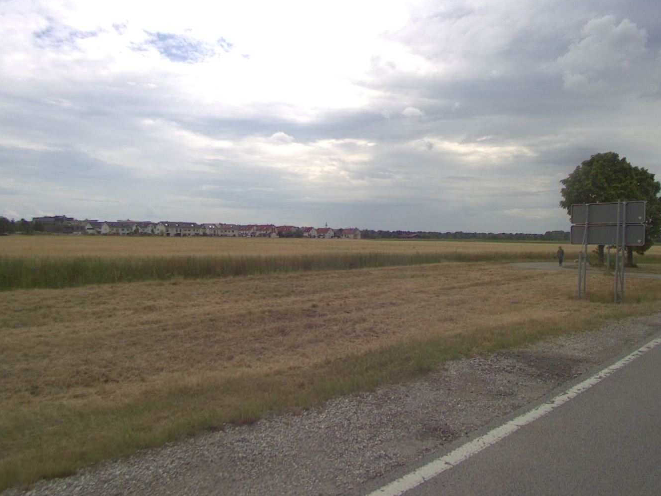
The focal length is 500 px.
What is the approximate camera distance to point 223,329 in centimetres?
889

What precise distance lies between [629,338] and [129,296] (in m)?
11.5

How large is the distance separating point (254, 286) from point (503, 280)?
415 inches

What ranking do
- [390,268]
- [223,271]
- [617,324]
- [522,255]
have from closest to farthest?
[617,324], [223,271], [390,268], [522,255]

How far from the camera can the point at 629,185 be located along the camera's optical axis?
1415 inches

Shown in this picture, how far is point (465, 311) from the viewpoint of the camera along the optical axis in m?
11.7

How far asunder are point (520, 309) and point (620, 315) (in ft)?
7.09

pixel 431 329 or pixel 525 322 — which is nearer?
pixel 431 329

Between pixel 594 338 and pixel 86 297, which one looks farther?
pixel 86 297

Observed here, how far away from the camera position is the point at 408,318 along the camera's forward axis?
10.4m

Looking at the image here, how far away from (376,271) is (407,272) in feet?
4.92

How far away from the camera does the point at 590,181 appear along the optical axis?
3549 cm

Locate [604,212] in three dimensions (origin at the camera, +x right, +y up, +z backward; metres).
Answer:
(8.43, 1.05, -15.29)

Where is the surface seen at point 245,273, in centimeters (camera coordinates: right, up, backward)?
(-377, -109, -2200)

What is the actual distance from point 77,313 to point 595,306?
12504 mm

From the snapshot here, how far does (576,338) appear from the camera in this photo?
803 centimetres

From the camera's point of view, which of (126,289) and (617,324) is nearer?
(617,324)

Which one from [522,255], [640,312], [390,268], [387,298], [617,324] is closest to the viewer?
[617,324]

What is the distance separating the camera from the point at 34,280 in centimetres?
1561

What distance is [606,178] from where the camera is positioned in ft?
116

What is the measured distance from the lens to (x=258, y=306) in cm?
1190

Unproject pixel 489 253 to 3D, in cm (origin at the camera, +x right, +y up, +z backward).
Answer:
(1506, -53, -4714)

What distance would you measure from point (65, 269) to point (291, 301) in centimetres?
877
